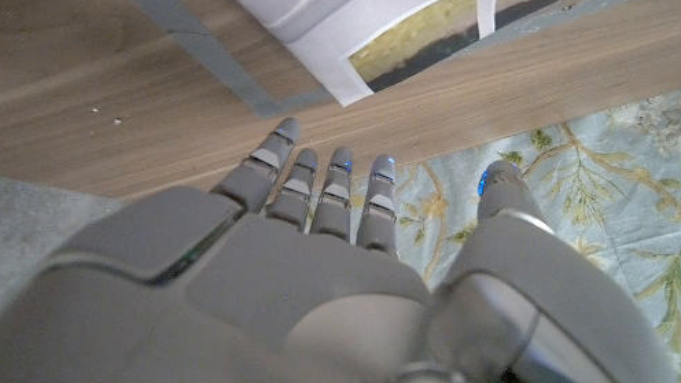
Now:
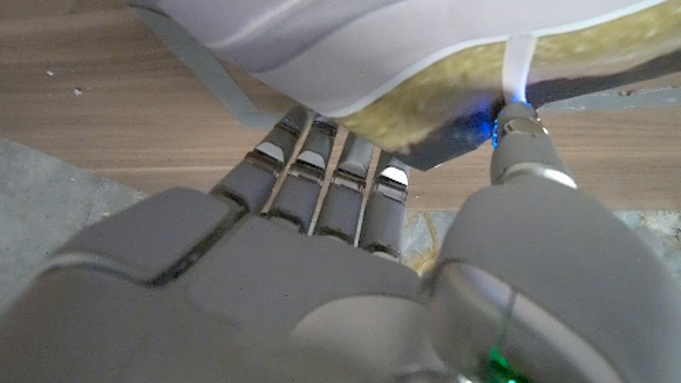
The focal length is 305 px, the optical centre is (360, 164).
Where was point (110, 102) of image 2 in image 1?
[145, 124]
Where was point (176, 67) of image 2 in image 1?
[203, 77]
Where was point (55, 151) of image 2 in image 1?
[91, 187]
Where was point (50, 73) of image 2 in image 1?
[95, 110]
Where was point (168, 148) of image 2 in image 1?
[194, 156]
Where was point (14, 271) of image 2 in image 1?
hidden
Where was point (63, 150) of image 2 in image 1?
[98, 183]
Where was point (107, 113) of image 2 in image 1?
[141, 135]
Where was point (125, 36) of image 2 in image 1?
[162, 60]
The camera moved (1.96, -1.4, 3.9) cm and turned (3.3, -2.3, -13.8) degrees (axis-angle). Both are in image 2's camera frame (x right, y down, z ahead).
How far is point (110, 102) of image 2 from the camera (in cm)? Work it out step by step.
In image 1: (145, 124)
Lens distortion: small
Corrected for the turn = (145, 124) rotated by (-3.3, 2.3, 13.8) degrees = (178, 96)
Disparity in x = 178 - 110 = 68 px
Pixels from centre = 178 - 360 = -182 px
Depth = (focal length * move right - pixels from centre * move ahead) / disparity = (305 * 1.96 - (-182) * 3.9) / 68 = (597.8 - (-709.8)) / 68 = 1307.6 / 68 = 19.2 cm
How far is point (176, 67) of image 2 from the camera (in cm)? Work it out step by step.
In image 1: (203, 77)
Lens distortion: small, but non-square pixels can throw off triangulation
Depth ~ 16.2 cm
